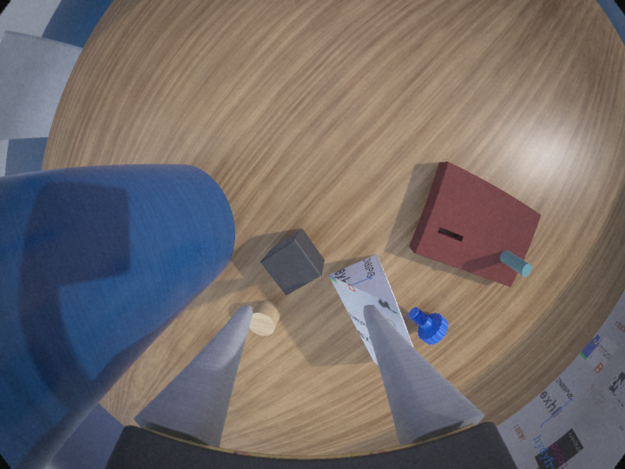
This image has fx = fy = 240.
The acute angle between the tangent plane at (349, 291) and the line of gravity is 29°.
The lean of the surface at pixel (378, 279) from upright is 0°.
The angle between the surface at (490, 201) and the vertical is 90°.
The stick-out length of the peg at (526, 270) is 3.2 centimeters.
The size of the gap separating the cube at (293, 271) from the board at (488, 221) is 7.1 centimeters.
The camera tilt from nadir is 17°.
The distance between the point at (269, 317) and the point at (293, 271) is 5.7 centimeters.
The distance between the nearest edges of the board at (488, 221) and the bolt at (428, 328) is 4.5 centimeters.
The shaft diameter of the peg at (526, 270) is 1.1 centimeters.
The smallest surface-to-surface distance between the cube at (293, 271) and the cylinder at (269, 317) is 3.4 centimeters.
